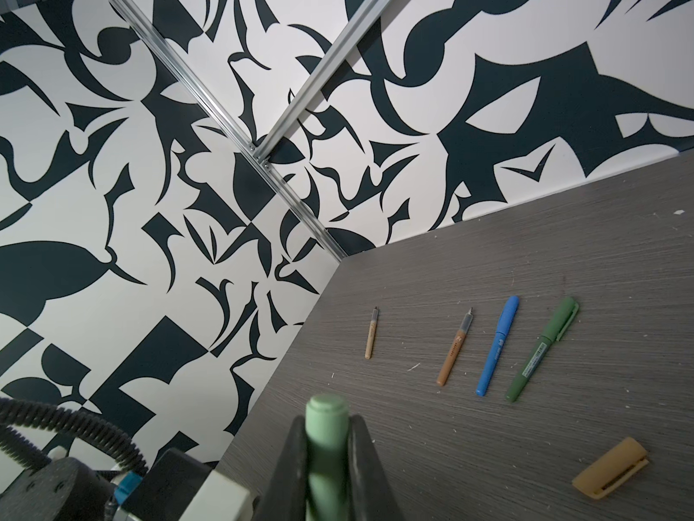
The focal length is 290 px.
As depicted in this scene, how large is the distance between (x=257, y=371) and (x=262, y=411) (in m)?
0.15

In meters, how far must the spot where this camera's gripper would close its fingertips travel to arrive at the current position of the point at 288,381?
0.63

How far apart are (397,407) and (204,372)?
52.1cm

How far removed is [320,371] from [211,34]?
0.76 meters

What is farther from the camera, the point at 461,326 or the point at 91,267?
the point at 91,267

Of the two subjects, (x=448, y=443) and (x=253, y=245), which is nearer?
(x=448, y=443)

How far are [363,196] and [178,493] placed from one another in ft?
2.40

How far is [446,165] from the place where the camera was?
24.53 inches

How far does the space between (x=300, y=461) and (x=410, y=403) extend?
0.39 m

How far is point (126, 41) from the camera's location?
2.351ft

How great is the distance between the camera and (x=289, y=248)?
2.994ft

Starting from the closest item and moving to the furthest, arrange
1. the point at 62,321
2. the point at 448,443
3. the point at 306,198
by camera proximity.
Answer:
the point at 448,443, the point at 62,321, the point at 306,198

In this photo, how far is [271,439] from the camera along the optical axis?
56.6cm

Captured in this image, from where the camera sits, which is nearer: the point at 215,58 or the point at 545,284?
the point at 545,284

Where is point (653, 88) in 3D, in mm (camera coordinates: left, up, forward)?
(-399, 211, 416)

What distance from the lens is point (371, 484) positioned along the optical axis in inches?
2.53

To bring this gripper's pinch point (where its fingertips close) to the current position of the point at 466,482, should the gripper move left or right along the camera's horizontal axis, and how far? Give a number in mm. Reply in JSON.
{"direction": "right", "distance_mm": 130}

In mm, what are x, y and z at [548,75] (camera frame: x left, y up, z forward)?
(-295, 255, 456)

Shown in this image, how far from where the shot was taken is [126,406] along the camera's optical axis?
602mm

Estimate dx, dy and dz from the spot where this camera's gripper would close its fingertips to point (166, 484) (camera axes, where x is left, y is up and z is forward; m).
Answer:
(0.070, -0.039, 0.026)

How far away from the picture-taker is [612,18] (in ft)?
1.28

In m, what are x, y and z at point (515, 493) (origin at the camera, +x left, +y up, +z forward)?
(-0.154, -0.200, 0.277)

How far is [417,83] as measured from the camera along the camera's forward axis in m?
0.55

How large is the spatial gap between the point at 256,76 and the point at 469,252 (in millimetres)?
610

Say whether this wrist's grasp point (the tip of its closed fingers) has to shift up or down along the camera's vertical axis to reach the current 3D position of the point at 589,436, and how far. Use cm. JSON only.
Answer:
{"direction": "down", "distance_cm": 9.6}

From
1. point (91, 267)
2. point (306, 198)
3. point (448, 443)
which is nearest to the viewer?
point (448, 443)

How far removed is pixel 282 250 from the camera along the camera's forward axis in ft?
2.94
